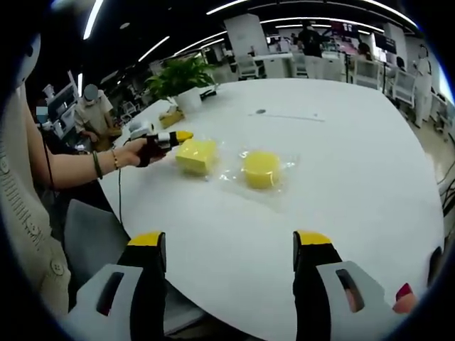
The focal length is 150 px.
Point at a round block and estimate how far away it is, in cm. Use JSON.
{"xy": [261, 169], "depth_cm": 29.1}
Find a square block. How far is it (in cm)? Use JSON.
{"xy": [197, 155], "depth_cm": 37.0}
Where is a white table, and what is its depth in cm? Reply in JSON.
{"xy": [355, 177], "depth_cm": 23.8}
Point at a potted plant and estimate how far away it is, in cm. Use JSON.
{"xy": [181, 78], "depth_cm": 64.8}
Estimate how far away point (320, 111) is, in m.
0.452
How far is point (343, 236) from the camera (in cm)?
17.7
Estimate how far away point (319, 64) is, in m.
1.779
